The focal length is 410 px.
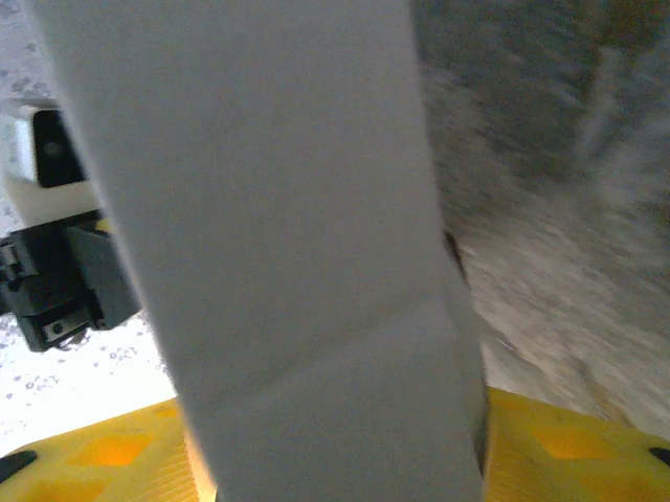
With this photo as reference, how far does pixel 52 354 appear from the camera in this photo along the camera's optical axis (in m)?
0.686

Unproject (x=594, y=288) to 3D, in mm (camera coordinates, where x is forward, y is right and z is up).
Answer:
(74, 47, -7)

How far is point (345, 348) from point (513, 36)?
63mm

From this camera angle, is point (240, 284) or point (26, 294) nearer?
point (240, 284)

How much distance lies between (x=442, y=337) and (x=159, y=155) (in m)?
0.049

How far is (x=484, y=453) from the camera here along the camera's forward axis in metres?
0.076

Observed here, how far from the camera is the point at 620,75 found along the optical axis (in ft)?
0.202

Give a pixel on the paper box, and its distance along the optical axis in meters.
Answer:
[293,208], 0.053 meters

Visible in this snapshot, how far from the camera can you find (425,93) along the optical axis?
0.095 metres

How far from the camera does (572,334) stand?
8.1cm

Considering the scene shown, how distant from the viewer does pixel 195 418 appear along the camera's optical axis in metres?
0.054

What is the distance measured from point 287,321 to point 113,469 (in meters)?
0.036

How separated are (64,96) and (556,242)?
8.0cm

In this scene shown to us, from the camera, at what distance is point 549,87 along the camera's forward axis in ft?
0.232

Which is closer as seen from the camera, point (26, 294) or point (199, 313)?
point (199, 313)

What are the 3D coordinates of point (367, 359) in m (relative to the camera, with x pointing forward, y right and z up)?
(0.062, 0.005, -0.016)

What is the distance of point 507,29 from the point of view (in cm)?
7.4

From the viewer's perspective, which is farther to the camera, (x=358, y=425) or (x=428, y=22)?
(x=428, y=22)
